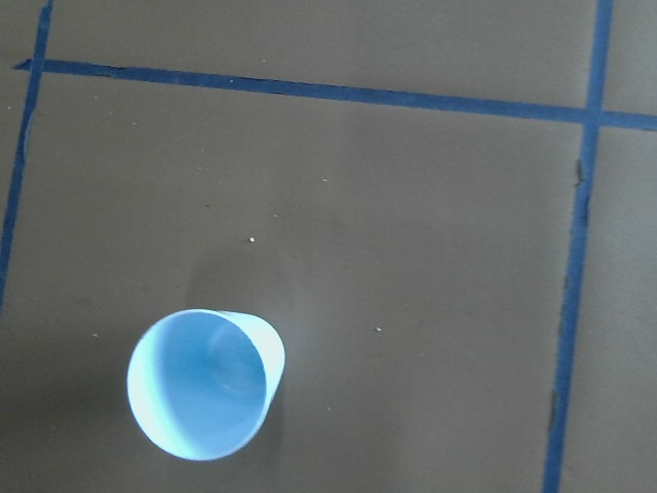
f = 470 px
Please report the distance between the lens and the surface at (2,451). Use meters. A rough figure will do.
Looking through the camera, the surface at (2,451) is about 0.35 metres away.
The surface at (528,414): less than 0.2 metres from camera? (yes/no)
No
distance camera the surface at (2,371)
Use meters. A rough figure will do.
The surface at (2,371) has a depth from the camera of 0.35 metres.
The surface at (207,269) closer than 0.2 metres to the lens? (yes/no)
No
For my depth test, please say which of the surface at (273,295) and the surface at (151,414) is the farther object.
Between the surface at (273,295) and the surface at (151,414), the object deeper in the scene is the surface at (273,295).
Tell me how far into the scene the surface at (424,115) sits, measured from the camera. Use meters. A rough figure will do.
The surface at (424,115) is at a depth of 0.32 metres.
need distance the surface at (2,451) to the surface at (528,414)
Use meters. A rough figure will do.
The surface at (2,451) and the surface at (528,414) sit about 0.37 metres from each other.
